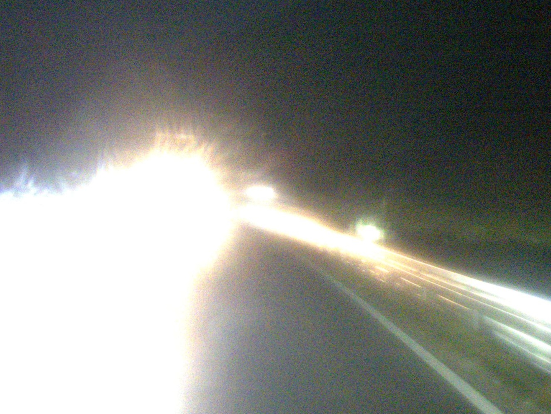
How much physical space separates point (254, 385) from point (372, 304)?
31.0ft

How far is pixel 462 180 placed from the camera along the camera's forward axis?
45.2m

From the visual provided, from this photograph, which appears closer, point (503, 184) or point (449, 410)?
point (449, 410)

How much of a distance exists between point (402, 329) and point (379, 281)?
25.8 ft

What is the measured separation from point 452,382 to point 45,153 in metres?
40.0

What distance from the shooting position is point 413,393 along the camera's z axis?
37.4 feet

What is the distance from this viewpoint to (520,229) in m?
27.4

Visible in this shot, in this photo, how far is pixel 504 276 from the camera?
21956 mm

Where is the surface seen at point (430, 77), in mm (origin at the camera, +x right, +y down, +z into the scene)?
(7187, -5965, 66530)

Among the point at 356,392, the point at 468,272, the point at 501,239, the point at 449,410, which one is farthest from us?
the point at 501,239

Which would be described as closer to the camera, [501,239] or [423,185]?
[501,239]

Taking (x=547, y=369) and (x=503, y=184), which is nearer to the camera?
(x=547, y=369)

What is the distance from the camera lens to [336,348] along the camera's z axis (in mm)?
14459

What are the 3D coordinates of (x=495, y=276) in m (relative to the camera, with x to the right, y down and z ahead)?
(3.42, 1.07, 22.29)

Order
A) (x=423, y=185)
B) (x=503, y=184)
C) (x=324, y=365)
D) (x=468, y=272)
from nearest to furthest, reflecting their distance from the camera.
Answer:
(x=324, y=365)
(x=468, y=272)
(x=503, y=184)
(x=423, y=185)

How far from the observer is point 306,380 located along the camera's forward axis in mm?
12374

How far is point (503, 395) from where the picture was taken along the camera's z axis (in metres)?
11.1

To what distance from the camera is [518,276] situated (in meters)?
21.3

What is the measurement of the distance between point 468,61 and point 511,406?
156 feet

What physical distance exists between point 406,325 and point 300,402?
22.1 ft

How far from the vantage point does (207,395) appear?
11.3 meters

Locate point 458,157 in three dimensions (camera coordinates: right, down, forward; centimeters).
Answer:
(666, -178, 5214)

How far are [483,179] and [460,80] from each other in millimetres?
16530
